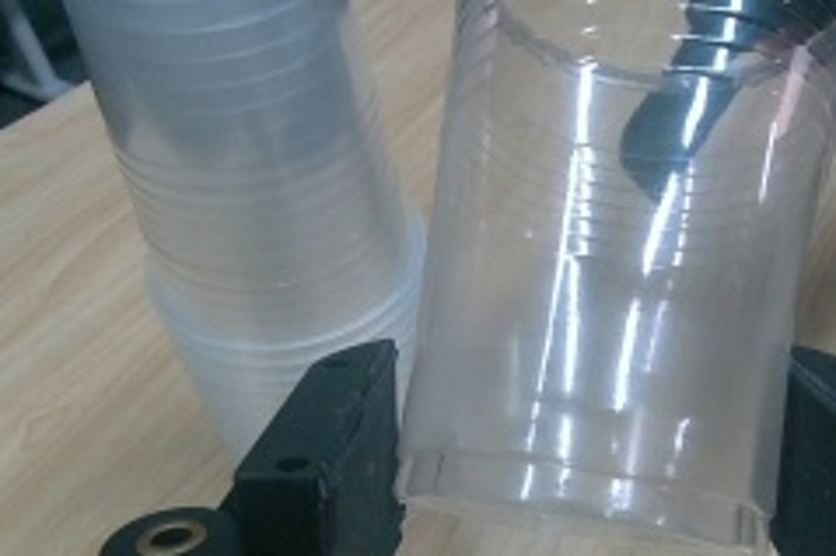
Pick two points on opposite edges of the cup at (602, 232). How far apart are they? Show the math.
True size ≈ 4.2 cm
Edge pixels: (436, 213), (801, 256)
Size in the image = √((801 - 436)² + (256 - 213)²) = 368 px
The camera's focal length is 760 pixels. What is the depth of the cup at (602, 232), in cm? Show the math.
Depth = focal length × true size / size in the image = 760 × 4.2 / 368 = 8.7 cm
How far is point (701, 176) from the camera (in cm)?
8.0
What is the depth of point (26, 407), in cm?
28.2
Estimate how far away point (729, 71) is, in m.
0.079
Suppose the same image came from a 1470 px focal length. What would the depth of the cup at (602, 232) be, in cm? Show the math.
Depth = focal length × true size / size in the image = 1470 × 4.2 / 368 = 16.8 cm
